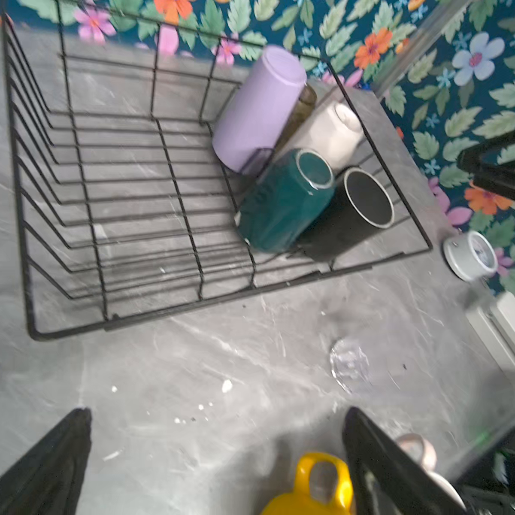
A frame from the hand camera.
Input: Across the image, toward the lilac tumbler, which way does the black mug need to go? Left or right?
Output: Left
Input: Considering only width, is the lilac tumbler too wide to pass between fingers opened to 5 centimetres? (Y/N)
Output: Y
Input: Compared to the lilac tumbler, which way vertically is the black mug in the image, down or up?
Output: Down
